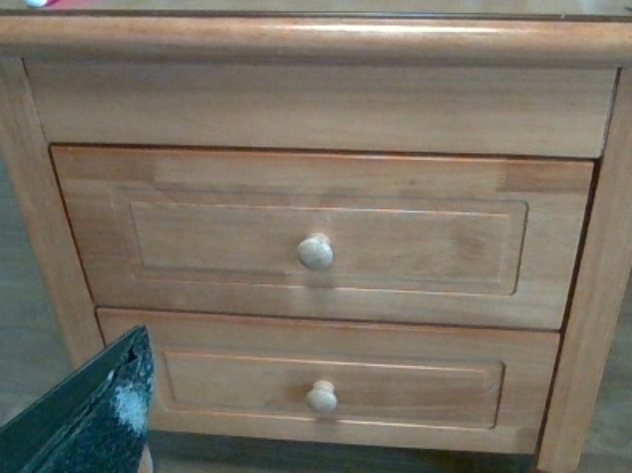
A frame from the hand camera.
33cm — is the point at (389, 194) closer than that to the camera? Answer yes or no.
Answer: no
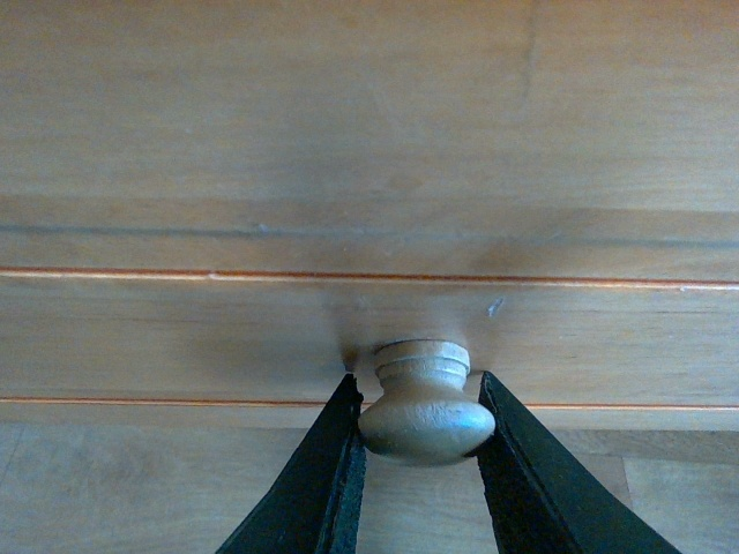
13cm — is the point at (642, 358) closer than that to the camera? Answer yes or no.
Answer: yes
